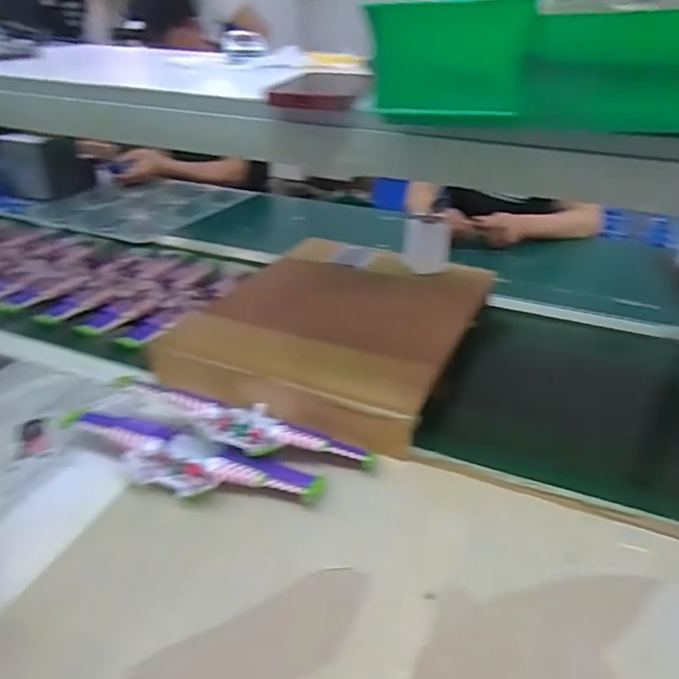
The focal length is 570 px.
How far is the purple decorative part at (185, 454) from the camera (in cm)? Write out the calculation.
Opposite edges: (79, 416), (321, 495)
True span ≈ 26.8 cm
Span in pixels = √((321 − 79)² + (495 − 416)²) = 255 px
Depth = focal length × true span ÷ span in pixels = 570 × 26.8 ÷ 255 = 59.9 cm
